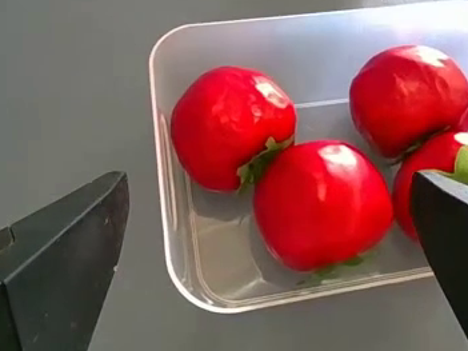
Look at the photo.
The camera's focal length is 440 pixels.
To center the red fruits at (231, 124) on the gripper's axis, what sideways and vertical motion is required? Left 1.5cm, down 2.0cm.
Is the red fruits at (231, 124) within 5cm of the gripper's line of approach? Yes.
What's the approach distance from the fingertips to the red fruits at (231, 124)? ~10.7cm.
